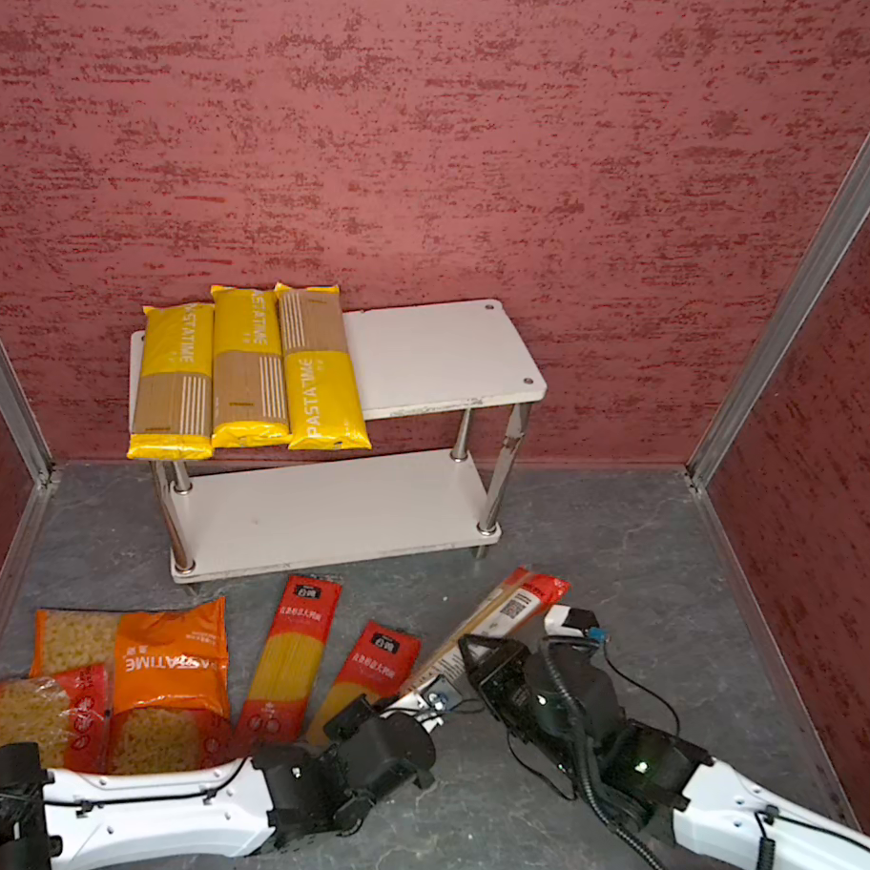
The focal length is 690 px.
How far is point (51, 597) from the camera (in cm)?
106.0
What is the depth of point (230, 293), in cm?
92.8
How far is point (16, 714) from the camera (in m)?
0.89
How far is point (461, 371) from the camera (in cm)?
85.2
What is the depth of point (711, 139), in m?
0.84
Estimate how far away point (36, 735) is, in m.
0.85
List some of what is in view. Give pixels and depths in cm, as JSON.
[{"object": "orange pastatime macaroni bag", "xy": [176, 650], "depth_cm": 93.1}, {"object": "white two-tier shelf", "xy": [466, 357], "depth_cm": 87.1}, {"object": "red macaroni bag small", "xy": [63, 714], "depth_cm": 86.5}]
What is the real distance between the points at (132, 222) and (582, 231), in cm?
60.2
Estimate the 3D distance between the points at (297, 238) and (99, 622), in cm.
59.7
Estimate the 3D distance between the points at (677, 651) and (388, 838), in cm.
50.3
